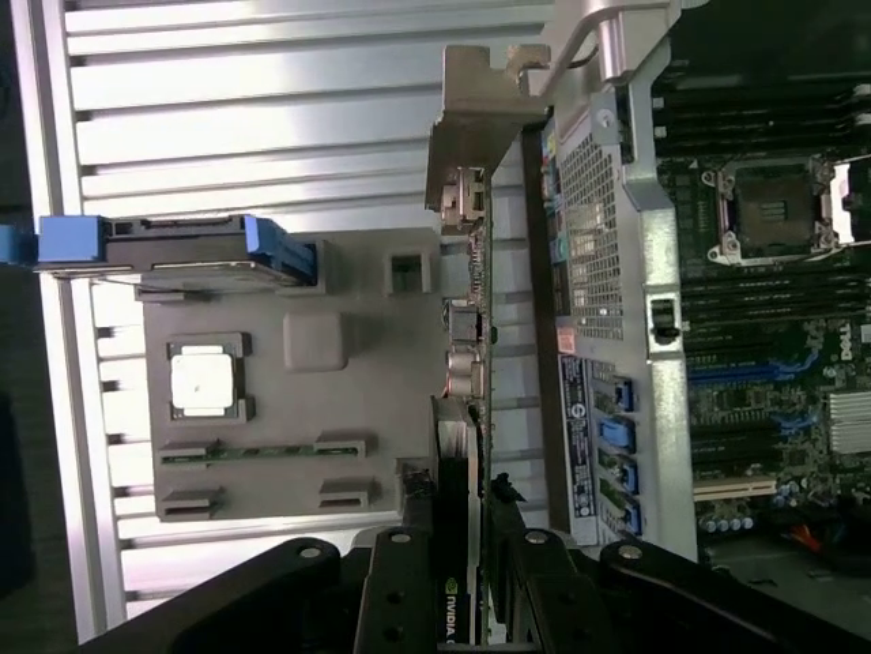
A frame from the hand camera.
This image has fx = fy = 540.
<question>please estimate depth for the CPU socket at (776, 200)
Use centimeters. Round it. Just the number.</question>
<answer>39</answer>
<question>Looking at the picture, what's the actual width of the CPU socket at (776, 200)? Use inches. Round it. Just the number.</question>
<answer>3</answer>
